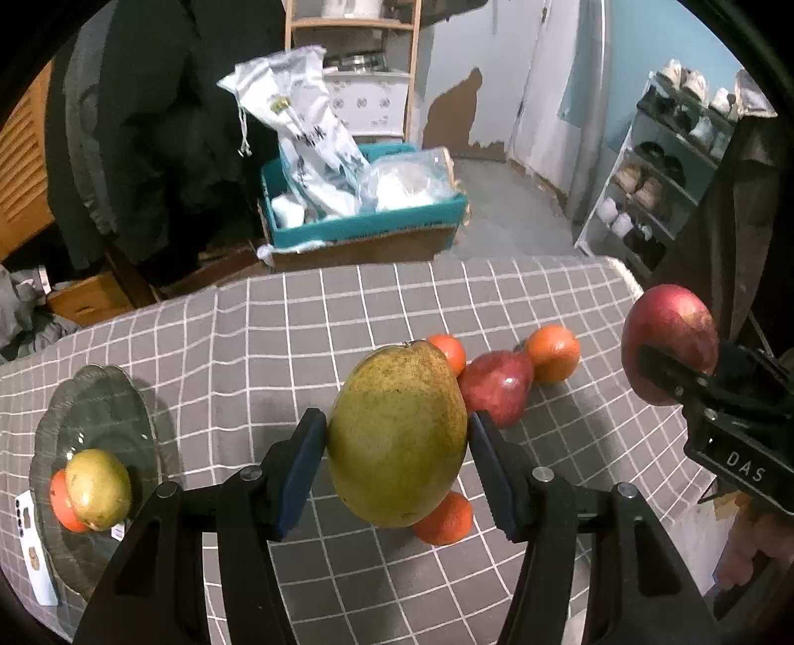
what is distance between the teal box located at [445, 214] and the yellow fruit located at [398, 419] ~0.495 m
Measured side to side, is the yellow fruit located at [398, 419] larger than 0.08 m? No
